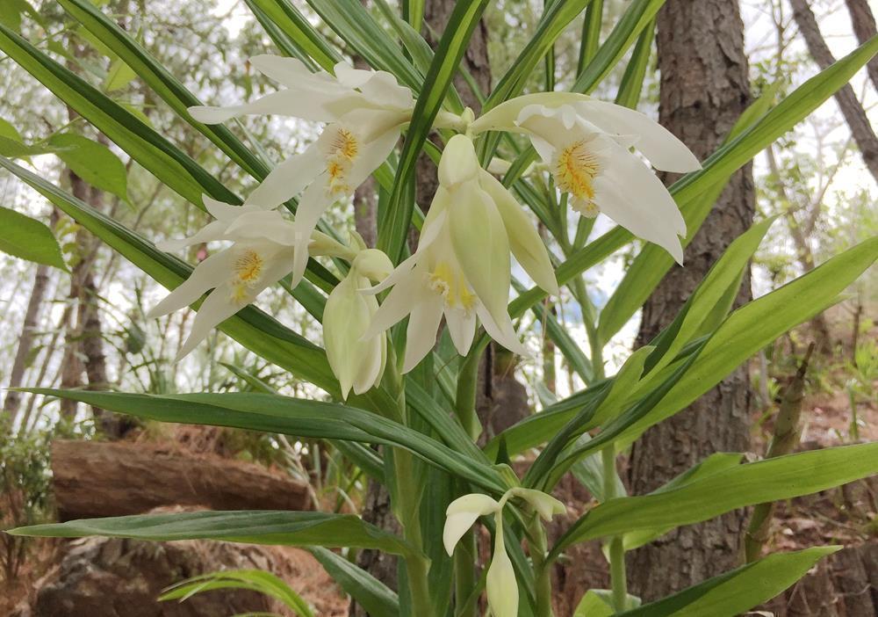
the white orchid flower @ (463, 262) measured width:
6 centimetres
measured depth of the white orchid flower @ (463, 262):
40 centimetres
true length of the white orchid flower @ (463, 262):
8 centimetres
the bamboo-like leaf @ (287, 424) distance to camera:
46 centimetres
the long narrow leaf @ (234, 527) camera distance:
46 centimetres
the long narrow leaf @ (234, 527) max extent:
18 centimetres
